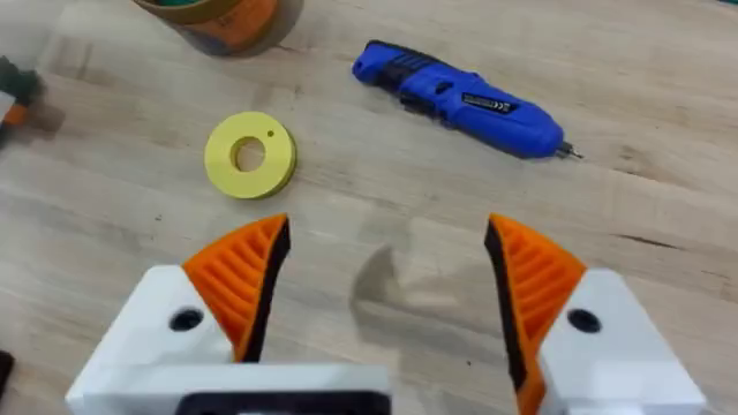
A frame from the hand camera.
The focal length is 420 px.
The blue plastic screwdriver at (461, 97) is at a depth of 0.392 metres.
The depth of the surface at (10, 311) is 0.436 metres.
Straight-line distance, the surface at (20, 286) to the blue plastic screwdriver at (461, 97): 0.491 metres.
The vector from the surface at (290, 53) to the surface at (513, 72) has a length of 0.238 metres.
The estimated depth of the surface at (204, 224) from the camera is 0.434 metres.
The surface at (20, 286) lies at roughly 0.440 metres from the camera.
The direct distance between the surface at (510, 188) and the surface at (522, 28) works out to 0.173 metres.
